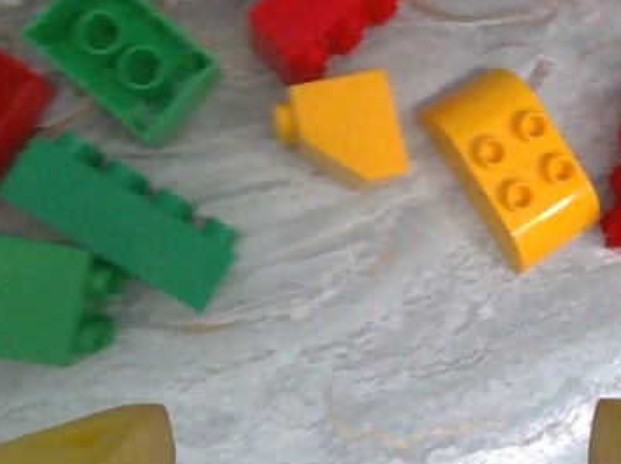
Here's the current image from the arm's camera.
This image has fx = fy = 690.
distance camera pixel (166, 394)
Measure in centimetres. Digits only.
22.1
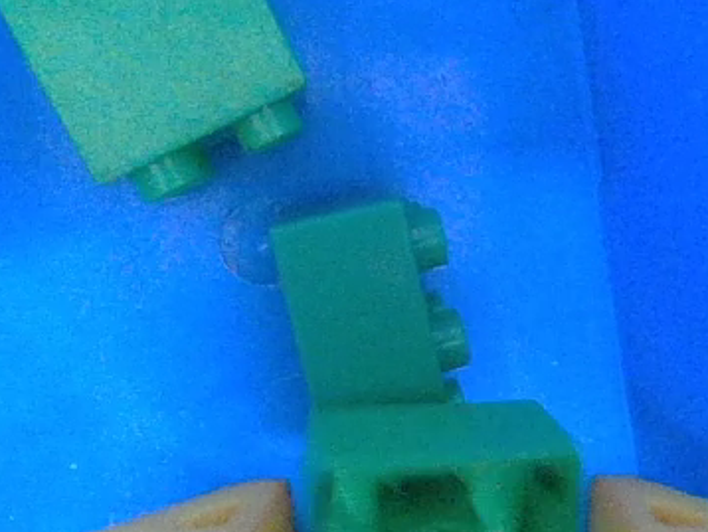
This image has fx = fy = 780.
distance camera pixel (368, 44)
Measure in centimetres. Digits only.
13.6
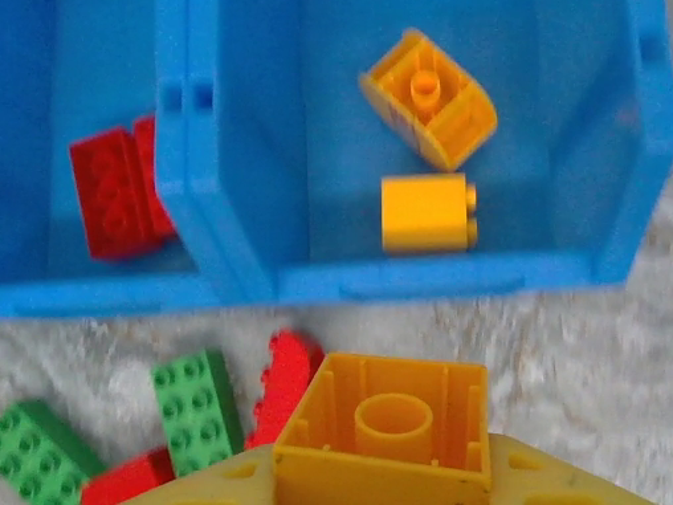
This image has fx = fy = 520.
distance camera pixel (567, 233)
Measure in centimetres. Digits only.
22.7
